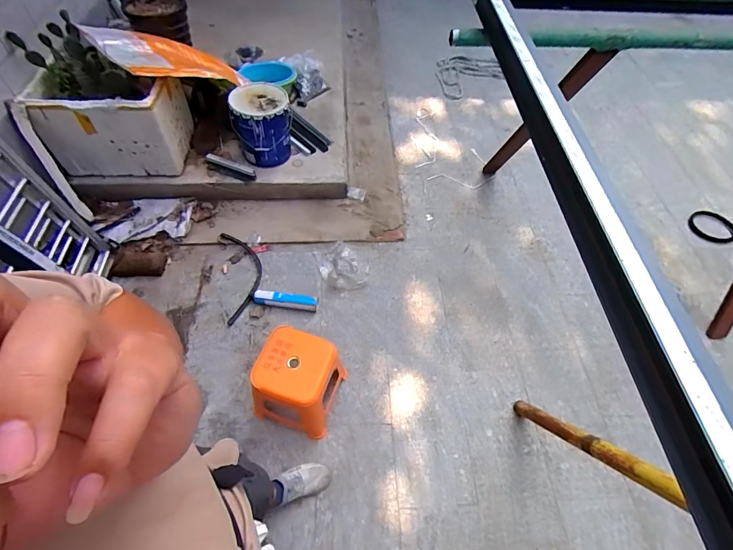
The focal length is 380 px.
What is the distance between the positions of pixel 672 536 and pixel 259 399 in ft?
5.232

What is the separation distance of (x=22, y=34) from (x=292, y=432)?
2.230 metres

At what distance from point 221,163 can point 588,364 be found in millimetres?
2110

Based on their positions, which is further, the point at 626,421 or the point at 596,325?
the point at 596,325

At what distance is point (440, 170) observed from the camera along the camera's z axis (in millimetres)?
2383

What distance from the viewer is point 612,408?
63.75 inches

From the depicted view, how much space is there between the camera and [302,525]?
52.77 inches

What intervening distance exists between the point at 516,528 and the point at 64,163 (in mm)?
2685

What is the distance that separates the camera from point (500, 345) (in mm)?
1757

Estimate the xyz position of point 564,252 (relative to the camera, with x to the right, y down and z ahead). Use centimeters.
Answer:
(107.0, -12.2, 206.9)

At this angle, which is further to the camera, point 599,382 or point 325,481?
point 599,382

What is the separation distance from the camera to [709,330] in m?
1.817

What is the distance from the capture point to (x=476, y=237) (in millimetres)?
2155

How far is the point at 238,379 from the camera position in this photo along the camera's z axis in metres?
1.641

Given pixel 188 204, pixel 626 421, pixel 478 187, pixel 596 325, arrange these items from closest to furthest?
pixel 626 421 → pixel 596 325 → pixel 188 204 → pixel 478 187

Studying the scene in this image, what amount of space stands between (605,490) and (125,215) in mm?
2554

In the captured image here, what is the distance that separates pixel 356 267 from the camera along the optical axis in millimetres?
1938

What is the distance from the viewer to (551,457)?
150.4cm

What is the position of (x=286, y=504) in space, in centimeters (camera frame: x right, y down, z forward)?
(-28.4, 82.0, 137.0)

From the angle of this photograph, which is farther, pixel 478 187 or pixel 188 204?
pixel 478 187

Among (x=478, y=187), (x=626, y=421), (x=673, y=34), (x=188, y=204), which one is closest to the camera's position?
(x=673, y=34)

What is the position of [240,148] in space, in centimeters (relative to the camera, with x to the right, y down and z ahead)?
(-72.8, -73.2, 221.7)

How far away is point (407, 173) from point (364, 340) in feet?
3.692
